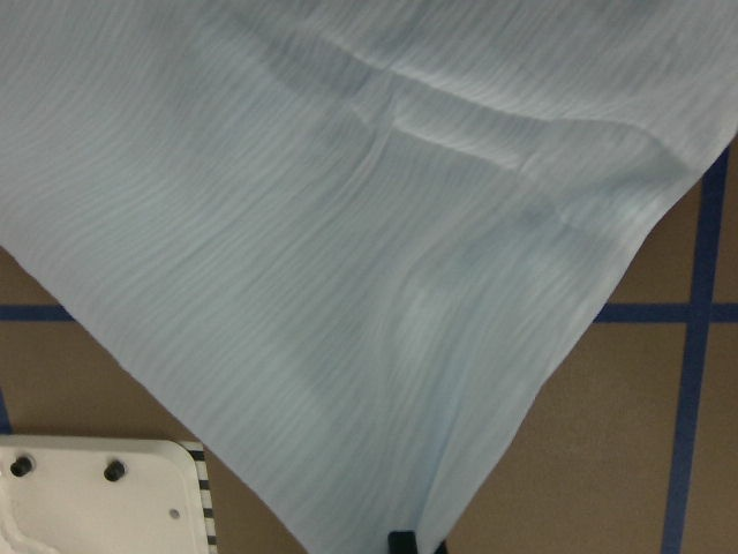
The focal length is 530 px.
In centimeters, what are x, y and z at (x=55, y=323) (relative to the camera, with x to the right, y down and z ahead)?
(-18.1, 2.8, 30.7)

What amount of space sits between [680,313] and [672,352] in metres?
0.021

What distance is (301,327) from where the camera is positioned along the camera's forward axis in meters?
0.231

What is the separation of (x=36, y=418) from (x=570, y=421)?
313mm

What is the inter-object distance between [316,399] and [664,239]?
178mm

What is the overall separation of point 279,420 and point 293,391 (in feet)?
0.042

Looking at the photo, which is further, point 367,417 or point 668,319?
point 668,319

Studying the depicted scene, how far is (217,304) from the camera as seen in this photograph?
231mm

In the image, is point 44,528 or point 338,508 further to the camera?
point 44,528

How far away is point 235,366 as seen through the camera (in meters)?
0.220

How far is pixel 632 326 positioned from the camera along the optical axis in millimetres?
265

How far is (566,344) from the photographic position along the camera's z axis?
212mm

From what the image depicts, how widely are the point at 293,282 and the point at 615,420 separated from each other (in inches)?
7.18

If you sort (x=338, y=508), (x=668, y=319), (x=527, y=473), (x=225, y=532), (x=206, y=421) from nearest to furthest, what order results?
(x=338, y=508) < (x=206, y=421) < (x=668, y=319) < (x=527, y=473) < (x=225, y=532)

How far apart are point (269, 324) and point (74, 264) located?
0.089m

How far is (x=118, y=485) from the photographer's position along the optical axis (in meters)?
0.325

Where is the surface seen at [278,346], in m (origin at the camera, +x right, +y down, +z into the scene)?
(-0.039, 0.030, 0.226)

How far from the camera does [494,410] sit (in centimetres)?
19.8

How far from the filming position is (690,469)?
0.279m

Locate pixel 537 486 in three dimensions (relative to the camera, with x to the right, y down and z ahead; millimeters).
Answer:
(92, 116, 293)

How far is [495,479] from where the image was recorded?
296 millimetres

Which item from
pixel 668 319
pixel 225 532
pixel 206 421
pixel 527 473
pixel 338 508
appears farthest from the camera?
pixel 225 532
